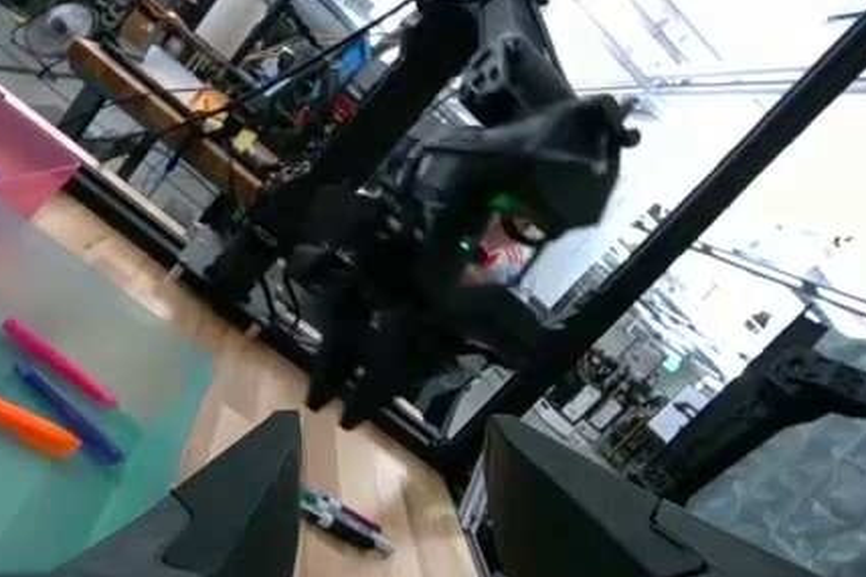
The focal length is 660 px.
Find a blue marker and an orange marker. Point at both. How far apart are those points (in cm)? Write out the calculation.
Blue marker: at (96, 446), depth ≈ 39.4 cm
Orange marker: at (51, 440), depth ≈ 36.5 cm
Gap across the image ≈ 1.6 cm
Depth gap = 39.4 − 36.5 = 2.9 cm
Straight-line distance = √(gap across the image² + depth gap²) = √(1.6² + 2.9²) = 3.3 cm
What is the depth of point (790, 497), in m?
2.142
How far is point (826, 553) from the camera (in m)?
2.027
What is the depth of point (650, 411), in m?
4.494
